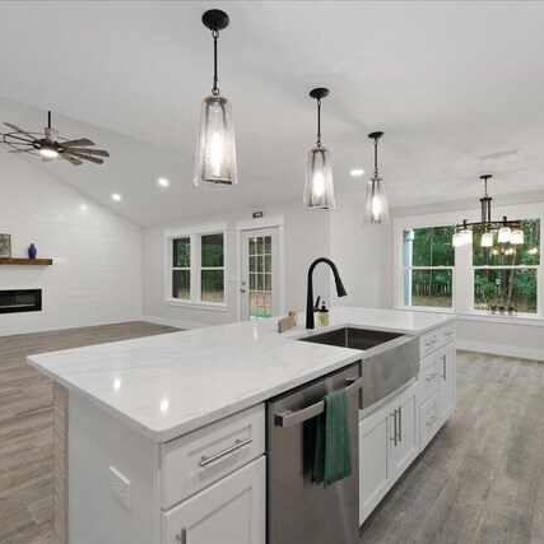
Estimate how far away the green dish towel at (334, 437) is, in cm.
130.1
